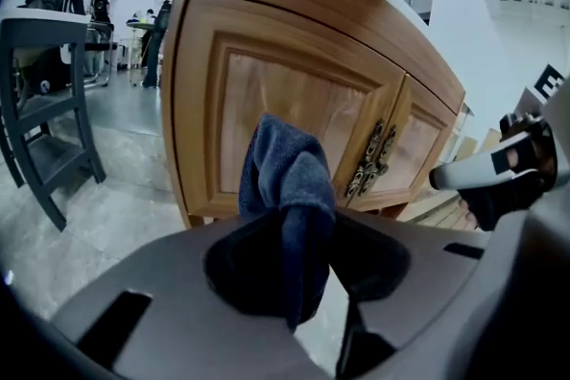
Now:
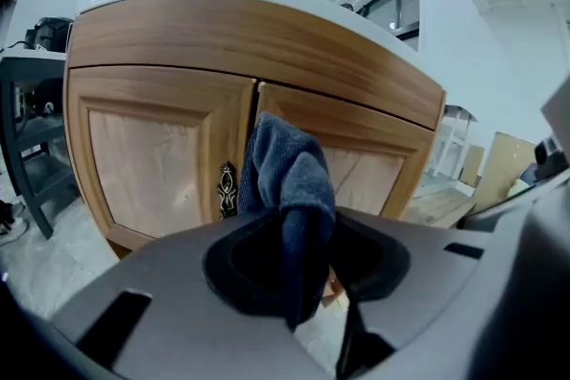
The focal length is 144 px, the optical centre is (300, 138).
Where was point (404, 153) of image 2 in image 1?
[441, 126]
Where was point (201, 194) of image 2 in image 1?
[352, 142]
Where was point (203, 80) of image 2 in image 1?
[383, 63]
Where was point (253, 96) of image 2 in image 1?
[401, 80]
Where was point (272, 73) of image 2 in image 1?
[409, 69]
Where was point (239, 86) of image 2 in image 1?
[397, 73]
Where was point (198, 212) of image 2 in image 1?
[339, 158]
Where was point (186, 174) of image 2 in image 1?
[346, 126]
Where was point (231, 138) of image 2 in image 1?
[386, 103]
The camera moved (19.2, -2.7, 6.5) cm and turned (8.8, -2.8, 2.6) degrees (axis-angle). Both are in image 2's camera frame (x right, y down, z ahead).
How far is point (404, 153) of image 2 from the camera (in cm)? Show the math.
In image 1: (441, 126)
Lens distortion: too large to triangulate
Estimated depth: about 18.7 cm
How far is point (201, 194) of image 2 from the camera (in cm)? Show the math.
In image 1: (352, 142)
Lens distortion: too large to triangulate
Estimated depth: about 13.2 cm
